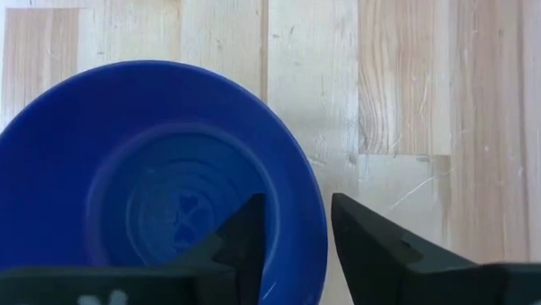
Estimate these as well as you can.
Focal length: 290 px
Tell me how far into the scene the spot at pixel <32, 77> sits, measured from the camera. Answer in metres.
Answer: 0.145
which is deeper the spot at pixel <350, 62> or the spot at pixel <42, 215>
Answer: spot at pixel <350, 62>
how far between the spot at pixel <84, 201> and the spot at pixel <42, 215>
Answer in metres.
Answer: 0.016
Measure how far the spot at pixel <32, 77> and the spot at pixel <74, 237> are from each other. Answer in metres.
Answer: 0.084
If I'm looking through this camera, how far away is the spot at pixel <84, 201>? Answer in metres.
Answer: 0.127
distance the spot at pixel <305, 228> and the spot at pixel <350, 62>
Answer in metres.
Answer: 0.082
